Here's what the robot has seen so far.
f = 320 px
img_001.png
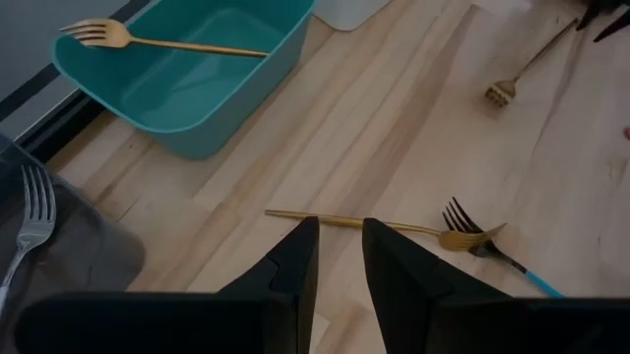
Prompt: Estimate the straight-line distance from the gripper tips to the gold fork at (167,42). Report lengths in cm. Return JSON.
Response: {"answer_cm": 28.9}

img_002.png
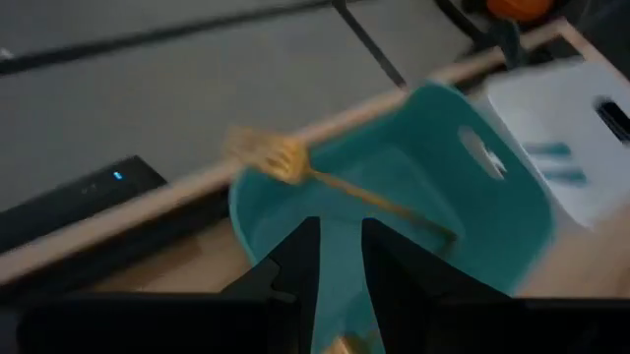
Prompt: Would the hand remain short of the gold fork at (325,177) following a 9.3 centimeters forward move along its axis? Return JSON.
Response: {"answer": true}

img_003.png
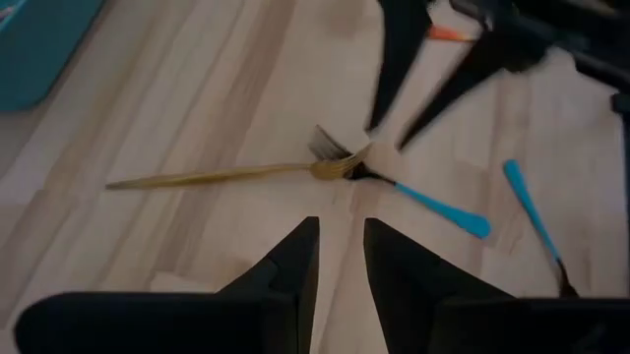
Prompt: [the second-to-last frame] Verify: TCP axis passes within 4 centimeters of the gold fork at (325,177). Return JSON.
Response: {"answer": true}

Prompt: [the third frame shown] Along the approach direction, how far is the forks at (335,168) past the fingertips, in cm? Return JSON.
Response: {"answer_cm": 17.6}

